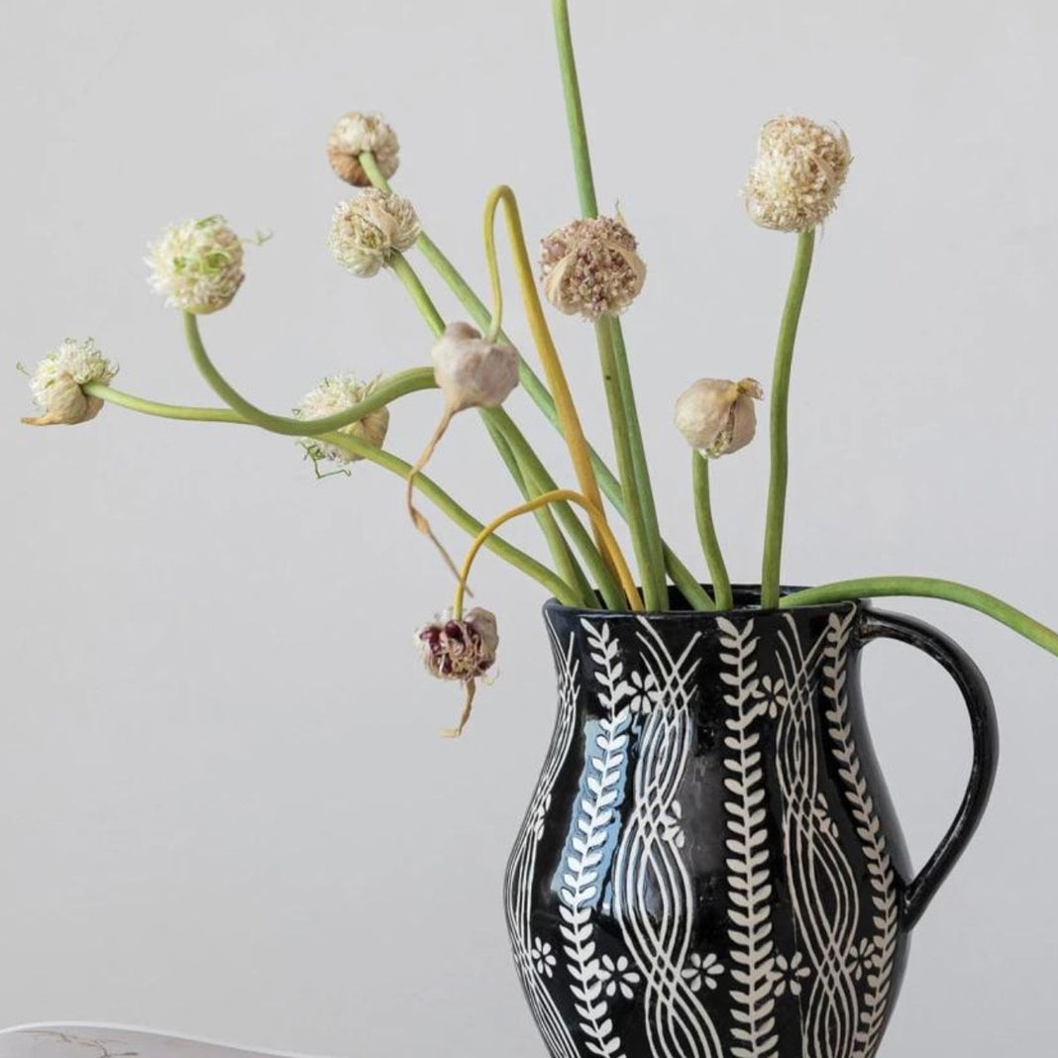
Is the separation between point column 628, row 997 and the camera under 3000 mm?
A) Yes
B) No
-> A)
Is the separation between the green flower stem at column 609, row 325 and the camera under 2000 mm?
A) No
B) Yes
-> B)
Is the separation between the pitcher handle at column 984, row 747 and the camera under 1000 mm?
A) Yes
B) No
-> B)
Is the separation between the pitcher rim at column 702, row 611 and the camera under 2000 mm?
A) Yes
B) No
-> A)
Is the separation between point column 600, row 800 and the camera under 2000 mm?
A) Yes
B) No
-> A)
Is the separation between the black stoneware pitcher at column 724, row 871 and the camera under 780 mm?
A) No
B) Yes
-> A)
